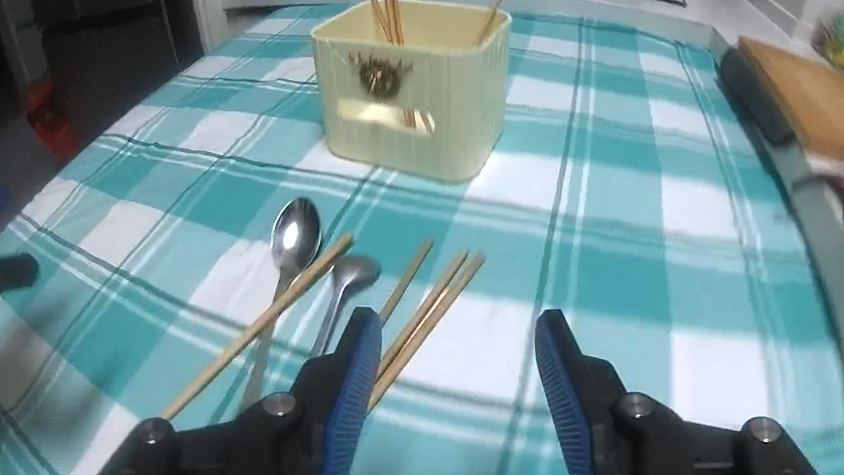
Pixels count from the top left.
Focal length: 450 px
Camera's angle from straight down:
44 degrees
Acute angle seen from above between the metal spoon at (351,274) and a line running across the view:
60 degrees
